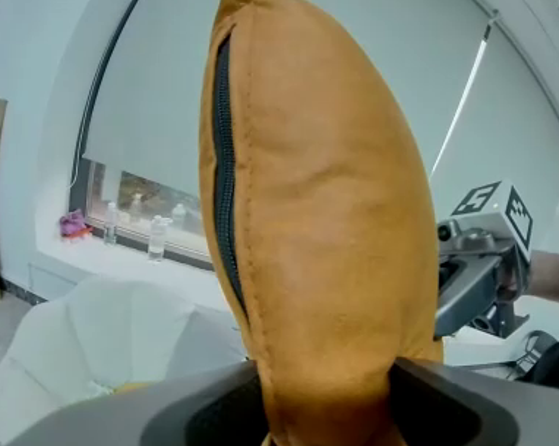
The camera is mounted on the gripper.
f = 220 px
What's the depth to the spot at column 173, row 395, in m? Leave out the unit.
0.050
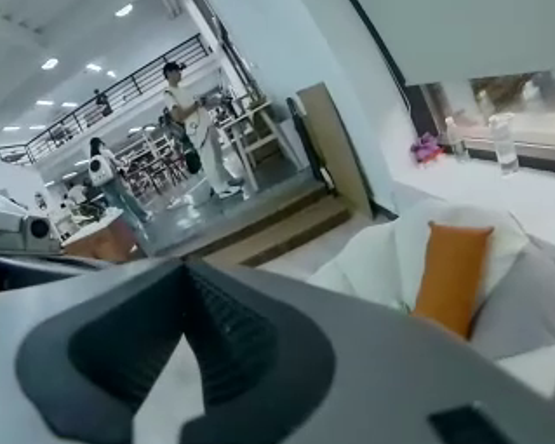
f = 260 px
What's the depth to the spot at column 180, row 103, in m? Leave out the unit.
2.647
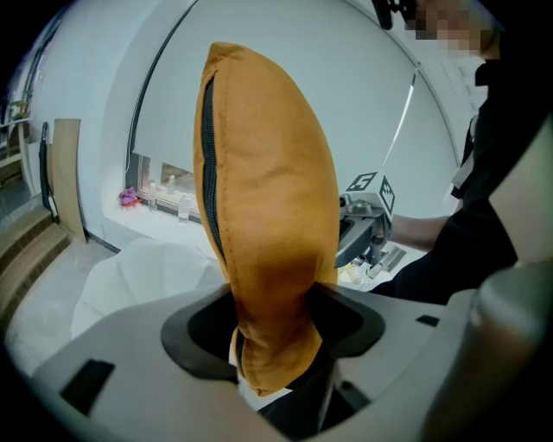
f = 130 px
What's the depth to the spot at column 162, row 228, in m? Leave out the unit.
0.732
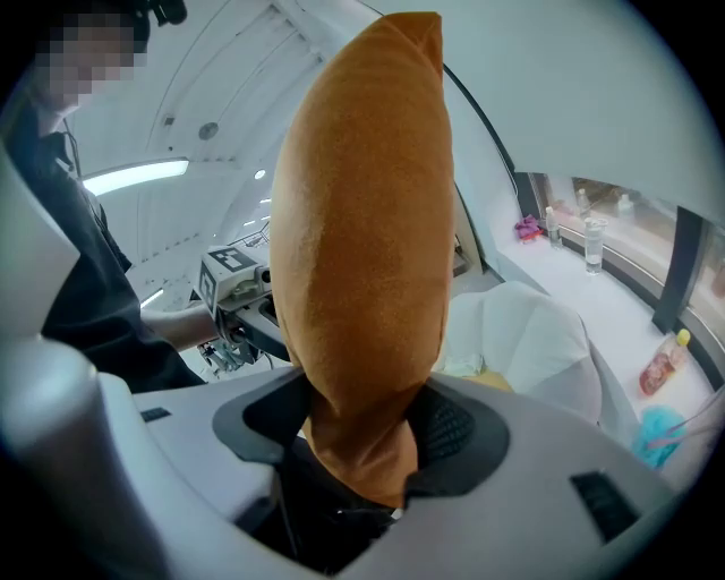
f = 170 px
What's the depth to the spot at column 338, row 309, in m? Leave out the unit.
0.063
